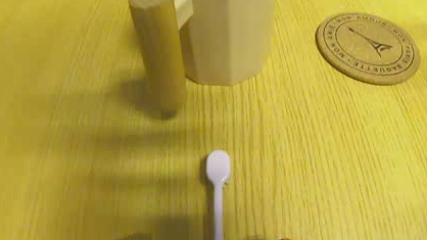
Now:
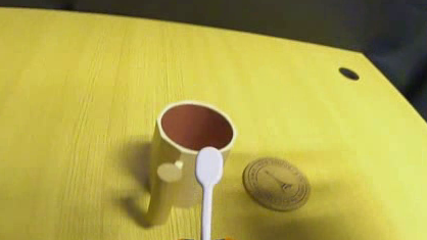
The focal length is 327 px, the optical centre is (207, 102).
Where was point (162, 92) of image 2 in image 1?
out of view
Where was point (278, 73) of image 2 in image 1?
out of view
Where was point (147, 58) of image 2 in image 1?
out of view
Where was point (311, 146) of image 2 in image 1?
[410, 6]
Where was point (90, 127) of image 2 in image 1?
[111, 9]
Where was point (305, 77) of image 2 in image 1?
out of view
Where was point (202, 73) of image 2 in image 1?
out of view
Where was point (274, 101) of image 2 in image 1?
out of view
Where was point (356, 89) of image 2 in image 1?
out of view
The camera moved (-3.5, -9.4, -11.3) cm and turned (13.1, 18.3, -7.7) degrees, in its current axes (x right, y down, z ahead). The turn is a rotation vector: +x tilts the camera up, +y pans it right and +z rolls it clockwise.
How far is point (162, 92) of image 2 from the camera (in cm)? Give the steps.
Match in image 1: out of view, so can't triangulate
Estimated depth ~ 49.6 cm
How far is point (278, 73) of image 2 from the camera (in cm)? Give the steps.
Match in image 1: out of view, so can't triangulate
Estimated depth ~ 62.6 cm
